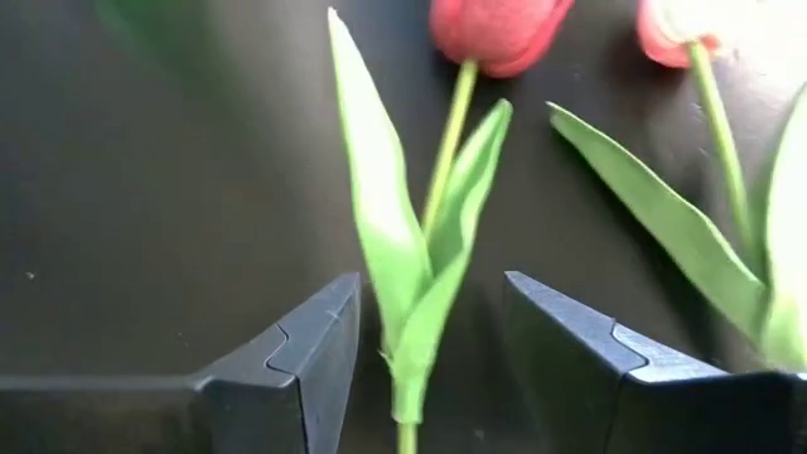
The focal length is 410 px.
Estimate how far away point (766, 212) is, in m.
0.110
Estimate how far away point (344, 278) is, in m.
0.098
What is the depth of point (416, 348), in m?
0.109
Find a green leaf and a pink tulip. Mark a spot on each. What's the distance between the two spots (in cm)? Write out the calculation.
Green leaf: at (682, 228), depth ~ 11.5 cm
Pink tulip: at (497, 32), depth ~ 11.9 cm
Offset in the image plane ~ 7.7 cm
Depth offset = 11.9 - 11.5 = 0.4 cm
Straight-line distance = sqrt(offset in the image plane**2 + depth offset**2) = sqrt(7.7**2 + 0.4**2) = 7.7 cm
